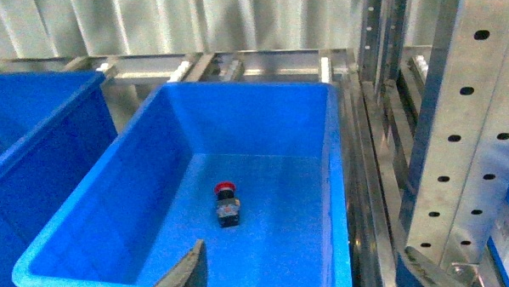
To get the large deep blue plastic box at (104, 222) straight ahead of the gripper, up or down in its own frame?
down
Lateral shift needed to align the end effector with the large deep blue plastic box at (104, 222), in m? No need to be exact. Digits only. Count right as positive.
-0.24
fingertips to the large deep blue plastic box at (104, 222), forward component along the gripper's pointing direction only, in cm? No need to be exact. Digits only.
30
